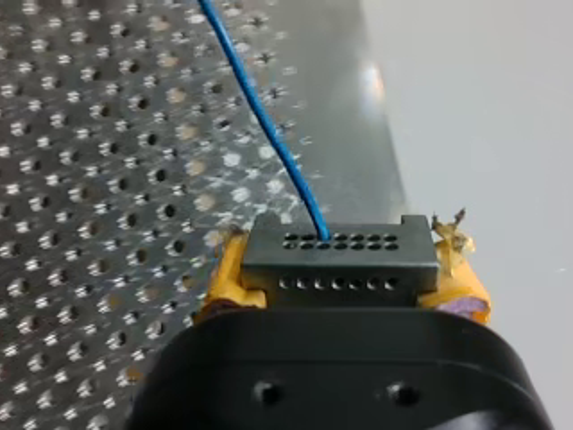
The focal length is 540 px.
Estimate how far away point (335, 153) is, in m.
0.32
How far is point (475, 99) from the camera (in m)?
0.34
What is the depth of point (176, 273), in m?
0.30
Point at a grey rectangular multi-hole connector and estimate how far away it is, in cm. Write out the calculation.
Position in the image: (369, 267)
Opposite edges: (244, 259), (436, 259)
Size in the image = 436 - 244 = 192 px
Real size ≈ 4.3 cm
Depth = focal length * real size / size in the image = 540 * 4.3 / 192 = 12.1 cm
